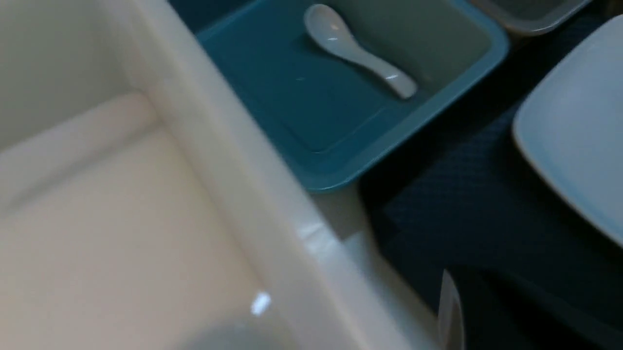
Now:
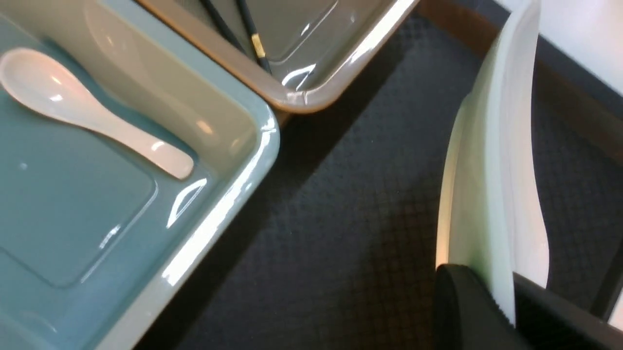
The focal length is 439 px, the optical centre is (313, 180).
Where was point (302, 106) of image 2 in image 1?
[527, 30]
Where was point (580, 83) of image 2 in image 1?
out of view
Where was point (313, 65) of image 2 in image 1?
hidden
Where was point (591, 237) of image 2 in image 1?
out of view
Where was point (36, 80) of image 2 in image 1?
[321, 25]
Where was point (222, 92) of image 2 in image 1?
[467, 15]
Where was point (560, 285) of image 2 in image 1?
out of view
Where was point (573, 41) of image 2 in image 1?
out of view
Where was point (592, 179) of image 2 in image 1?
out of view
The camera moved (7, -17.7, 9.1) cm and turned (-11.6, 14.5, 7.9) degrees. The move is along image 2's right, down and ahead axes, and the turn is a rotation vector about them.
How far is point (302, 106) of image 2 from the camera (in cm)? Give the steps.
Match in image 1: (527, 30)
Lens distortion: small
Corrected for the turn = (527, 30) rotated by (11.6, -14.5, -7.9) degrees = (388, -82)
Disparity in y = -82 - 106 = -188 px
Pixels from centre = -82 - 180 = -262 px
Depth = (focal length · move down - pixels from centre · move ahead) / disparity = (439 · (-17.7) - (-262) · 9.1) / (-188) = (-7770.3 - (-2384.2)) / (-188) = -5386.1 / (-188) = 28.6 cm
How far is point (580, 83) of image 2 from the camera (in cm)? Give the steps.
Match in image 1: out of view, so can't triangulate
Estimated depth ≈ 41.1 cm
